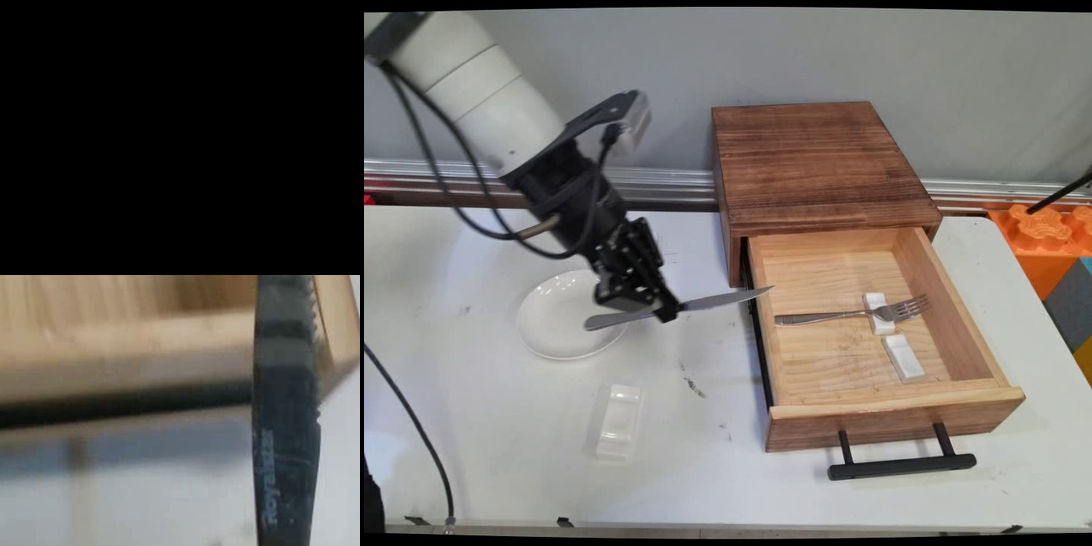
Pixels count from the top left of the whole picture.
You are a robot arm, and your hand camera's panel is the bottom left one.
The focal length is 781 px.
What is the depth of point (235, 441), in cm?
44.2
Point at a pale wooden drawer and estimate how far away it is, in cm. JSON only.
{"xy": [49, 357], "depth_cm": 31.5}
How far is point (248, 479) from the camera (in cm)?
43.7
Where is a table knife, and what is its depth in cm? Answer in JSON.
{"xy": [285, 445], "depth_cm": 17.8}
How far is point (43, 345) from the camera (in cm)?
31.5
